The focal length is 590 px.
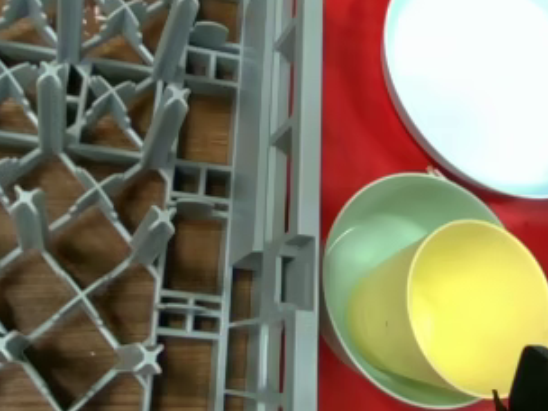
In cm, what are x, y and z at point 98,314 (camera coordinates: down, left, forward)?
(5.3, 8.7, 28.4)

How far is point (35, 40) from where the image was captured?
0.312 meters

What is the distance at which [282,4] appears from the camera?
0.983 feet

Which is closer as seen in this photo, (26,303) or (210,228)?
(26,303)

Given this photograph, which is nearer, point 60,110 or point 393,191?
point 60,110

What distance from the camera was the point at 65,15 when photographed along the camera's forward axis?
26.5 centimetres

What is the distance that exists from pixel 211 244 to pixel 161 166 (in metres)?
0.051

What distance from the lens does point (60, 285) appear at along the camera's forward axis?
0.950 ft

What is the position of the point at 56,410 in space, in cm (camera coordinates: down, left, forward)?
(9.5, 10.1, 27.0)

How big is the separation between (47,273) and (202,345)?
8.8 cm

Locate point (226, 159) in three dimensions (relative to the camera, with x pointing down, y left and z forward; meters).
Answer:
(-0.027, 0.028, 0.339)

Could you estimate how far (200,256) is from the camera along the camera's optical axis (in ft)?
1.048

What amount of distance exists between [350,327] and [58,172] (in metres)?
0.177

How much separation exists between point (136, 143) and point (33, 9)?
93 millimetres

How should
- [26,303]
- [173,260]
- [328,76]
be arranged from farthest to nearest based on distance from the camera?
[328,76], [173,260], [26,303]

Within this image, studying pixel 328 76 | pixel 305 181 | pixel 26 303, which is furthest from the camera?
pixel 328 76

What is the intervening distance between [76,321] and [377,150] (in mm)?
207

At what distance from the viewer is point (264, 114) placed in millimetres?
293

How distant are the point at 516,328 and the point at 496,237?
4.4cm

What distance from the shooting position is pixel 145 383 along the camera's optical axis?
284 millimetres

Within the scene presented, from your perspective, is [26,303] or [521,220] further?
[521,220]

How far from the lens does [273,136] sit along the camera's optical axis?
27.9 cm

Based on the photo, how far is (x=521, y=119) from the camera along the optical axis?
41.7 cm
